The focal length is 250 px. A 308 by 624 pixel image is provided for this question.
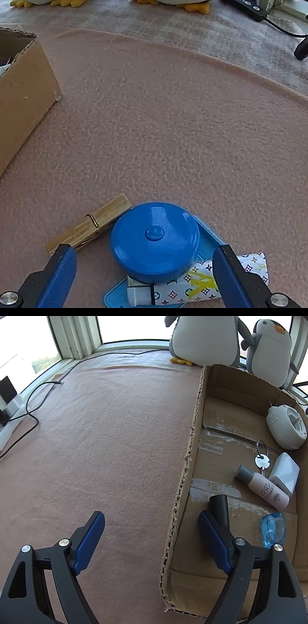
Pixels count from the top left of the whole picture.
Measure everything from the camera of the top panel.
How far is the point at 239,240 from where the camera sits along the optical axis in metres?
0.150

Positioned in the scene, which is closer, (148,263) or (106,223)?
(148,263)

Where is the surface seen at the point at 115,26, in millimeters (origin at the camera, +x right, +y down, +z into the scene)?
(-43, -150, 268)

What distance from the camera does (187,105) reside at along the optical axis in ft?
0.665

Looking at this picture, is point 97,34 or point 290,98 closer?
point 290,98

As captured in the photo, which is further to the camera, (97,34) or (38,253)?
(97,34)

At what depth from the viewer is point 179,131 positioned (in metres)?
0.191

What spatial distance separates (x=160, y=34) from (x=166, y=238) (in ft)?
0.709

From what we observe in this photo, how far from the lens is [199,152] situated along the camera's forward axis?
182 millimetres

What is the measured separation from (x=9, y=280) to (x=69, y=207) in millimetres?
68

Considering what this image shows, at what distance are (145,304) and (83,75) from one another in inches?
7.77

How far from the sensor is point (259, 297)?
7.1 cm

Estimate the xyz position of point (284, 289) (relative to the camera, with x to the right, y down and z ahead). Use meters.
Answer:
(0.087, 0.085, 0.133)

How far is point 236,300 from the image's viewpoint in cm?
7.7

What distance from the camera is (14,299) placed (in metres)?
0.064

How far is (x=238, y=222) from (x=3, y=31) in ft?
0.781

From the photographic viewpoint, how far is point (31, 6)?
1.051 feet

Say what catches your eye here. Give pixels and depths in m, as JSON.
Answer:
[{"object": "patterned tube", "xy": [192, 287], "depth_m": 0.124}, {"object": "blue round case", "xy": [154, 240], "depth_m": 0.130}]
